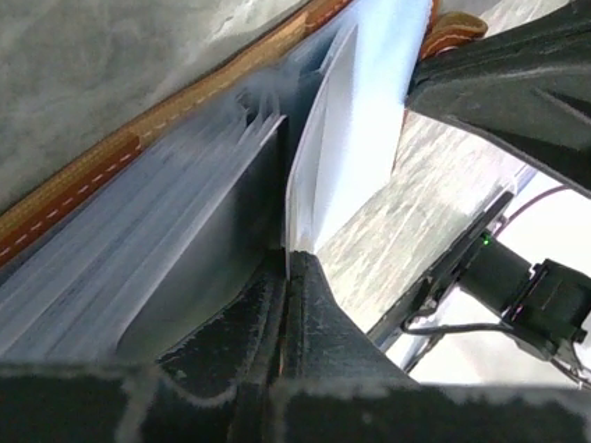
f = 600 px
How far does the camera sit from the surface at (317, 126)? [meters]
About 0.132 m
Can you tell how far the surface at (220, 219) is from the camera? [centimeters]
About 10.6 cm
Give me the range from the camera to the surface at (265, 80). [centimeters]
About 11.9 cm
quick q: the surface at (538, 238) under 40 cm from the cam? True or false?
False
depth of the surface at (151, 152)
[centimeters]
About 10.4 cm
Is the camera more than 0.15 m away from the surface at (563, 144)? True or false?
True
